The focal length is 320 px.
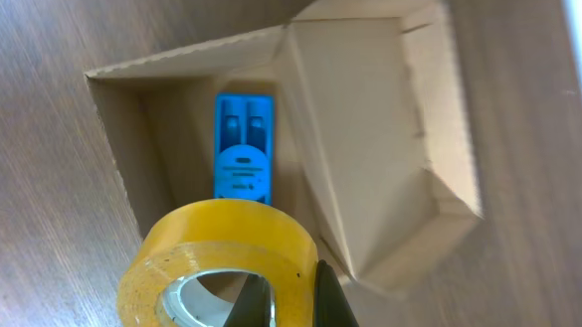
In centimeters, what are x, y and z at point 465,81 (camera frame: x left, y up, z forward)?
(-18.9, 8.8, 34.5)

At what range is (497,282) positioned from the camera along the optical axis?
381 millimetres

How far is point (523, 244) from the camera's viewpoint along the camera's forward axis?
14.94 inches

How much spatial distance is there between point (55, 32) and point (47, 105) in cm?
6.6

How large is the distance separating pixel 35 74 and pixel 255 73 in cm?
19.6

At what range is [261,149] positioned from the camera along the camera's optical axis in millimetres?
303

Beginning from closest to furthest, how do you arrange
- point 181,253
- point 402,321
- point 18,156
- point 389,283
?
1. point 181,253
2. point 389,283
3. point 18,156
4. point 402,321

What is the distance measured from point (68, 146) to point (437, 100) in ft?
1.13

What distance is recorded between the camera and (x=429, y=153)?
305 mm

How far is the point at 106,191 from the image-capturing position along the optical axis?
0.31m

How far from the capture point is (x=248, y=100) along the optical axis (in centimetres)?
30.0

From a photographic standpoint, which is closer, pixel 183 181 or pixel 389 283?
pixel 389 283

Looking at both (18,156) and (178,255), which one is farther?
(18,156)

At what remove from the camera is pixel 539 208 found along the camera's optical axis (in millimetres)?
377

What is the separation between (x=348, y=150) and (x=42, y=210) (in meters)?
0.29

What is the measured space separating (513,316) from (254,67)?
0.42 metres

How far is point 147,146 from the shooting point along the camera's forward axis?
291 mm

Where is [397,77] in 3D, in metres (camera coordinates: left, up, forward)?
(-0.091, 0.074, 0.274)

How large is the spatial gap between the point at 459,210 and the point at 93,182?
347mm

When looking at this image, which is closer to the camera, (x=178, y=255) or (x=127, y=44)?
(x=178, y=255)

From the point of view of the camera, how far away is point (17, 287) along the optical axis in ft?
1.01

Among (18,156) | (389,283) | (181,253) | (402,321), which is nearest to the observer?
(181,253)

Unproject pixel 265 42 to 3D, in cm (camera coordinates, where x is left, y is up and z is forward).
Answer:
(1.9, 8.8, 23.4)
